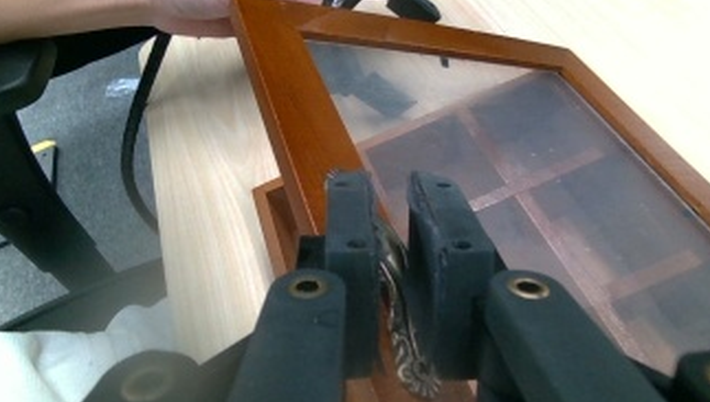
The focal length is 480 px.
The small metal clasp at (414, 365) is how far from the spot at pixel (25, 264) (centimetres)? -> approximately 140.7 cm
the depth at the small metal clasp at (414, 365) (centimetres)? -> approximately 9.7 cm
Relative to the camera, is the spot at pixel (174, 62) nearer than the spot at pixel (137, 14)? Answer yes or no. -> no
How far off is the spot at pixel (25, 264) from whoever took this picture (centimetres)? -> approximately 120.6 cm
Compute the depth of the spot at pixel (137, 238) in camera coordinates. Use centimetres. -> approximately 120.0 cm
